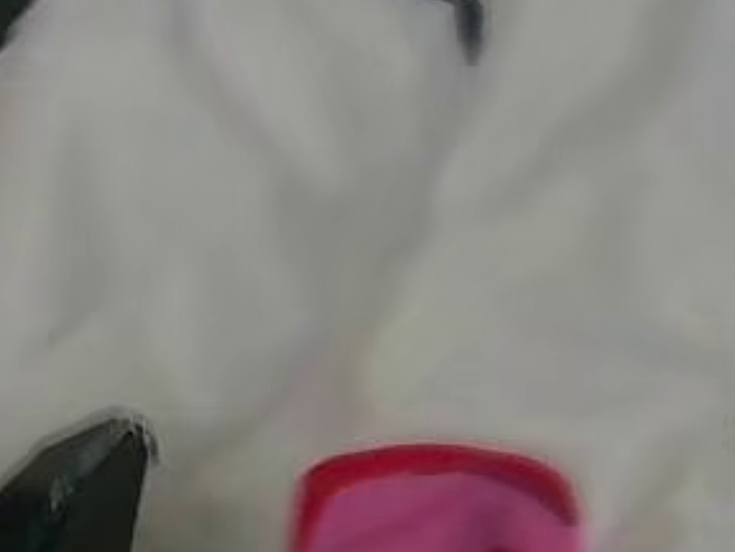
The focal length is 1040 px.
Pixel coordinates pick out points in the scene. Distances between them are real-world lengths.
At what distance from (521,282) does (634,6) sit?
0.350 ft

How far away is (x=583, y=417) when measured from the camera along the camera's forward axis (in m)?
0.210

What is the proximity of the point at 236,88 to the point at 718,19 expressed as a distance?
0.162 m

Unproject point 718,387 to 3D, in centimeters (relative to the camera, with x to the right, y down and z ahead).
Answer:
(7.8, 2.5, 22.9)

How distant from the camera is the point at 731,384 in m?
0.231

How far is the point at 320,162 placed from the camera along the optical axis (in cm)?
20.7

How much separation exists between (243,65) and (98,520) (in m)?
0.133

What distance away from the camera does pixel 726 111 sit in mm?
283

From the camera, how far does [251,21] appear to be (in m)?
0.217

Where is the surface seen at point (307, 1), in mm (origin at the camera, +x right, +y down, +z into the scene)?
(-13, -59, 223)

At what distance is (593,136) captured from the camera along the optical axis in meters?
0.256

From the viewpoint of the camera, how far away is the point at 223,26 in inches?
8.49

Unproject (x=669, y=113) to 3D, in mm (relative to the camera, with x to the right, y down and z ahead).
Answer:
(80, -43, 273)

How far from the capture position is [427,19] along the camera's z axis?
0.237 metres

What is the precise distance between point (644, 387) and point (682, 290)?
34mm

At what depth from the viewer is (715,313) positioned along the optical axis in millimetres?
243
